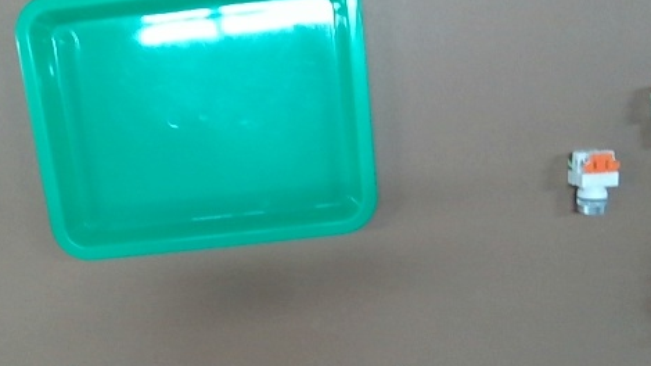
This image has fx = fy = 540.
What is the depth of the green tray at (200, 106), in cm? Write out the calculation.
True size ≈ 32.7 cm
Edges: (33, 130), (367, 94)
Size in pixels = √((367 - 33)² + (130 - 94)²) = 336 px
Depth = focal length × true size / size in pixels = 540 × 32.7 / 336 = 52.6 cm
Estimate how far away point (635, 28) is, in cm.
53.4
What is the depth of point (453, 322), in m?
0.586
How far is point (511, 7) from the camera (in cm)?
53.2
